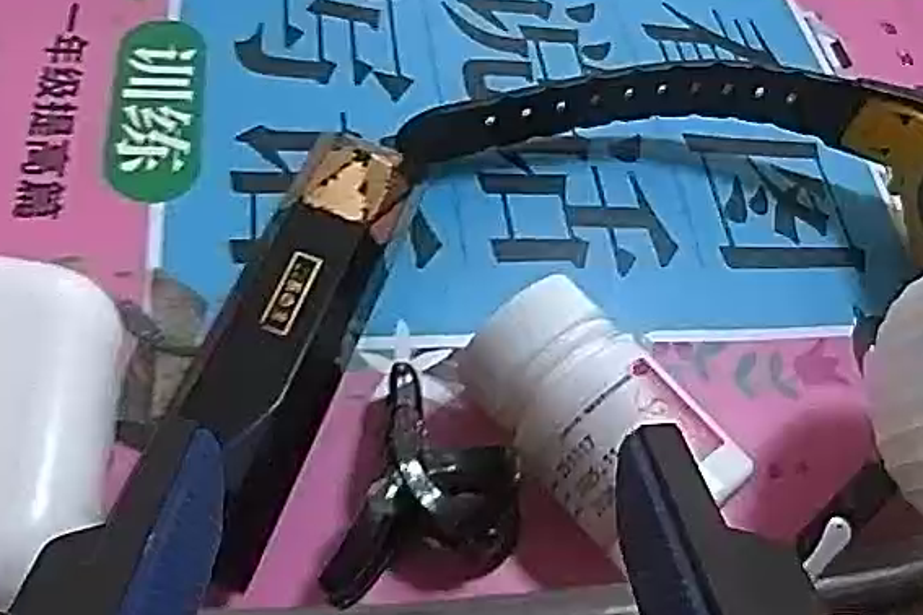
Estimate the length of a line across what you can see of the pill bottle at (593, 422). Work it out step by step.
Physical size ≈ 2.6 cm
Opposite edges: (534, 482), (655, 361)
Apparent size = √((655 - 534)² + (482 - 361)²) = 171 px
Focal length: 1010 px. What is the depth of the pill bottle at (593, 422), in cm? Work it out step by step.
Depth = focal length · physical size / apparent size = 1010 · 2.6 / 171 = 15.4 cm
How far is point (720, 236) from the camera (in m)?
0.208
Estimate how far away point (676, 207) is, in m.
0.210
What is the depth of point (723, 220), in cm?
21.1
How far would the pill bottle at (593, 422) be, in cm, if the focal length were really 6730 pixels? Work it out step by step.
Depth = focal length · physical size / apparent size = 6730 · 2.6 / 171 = 102.3 cm
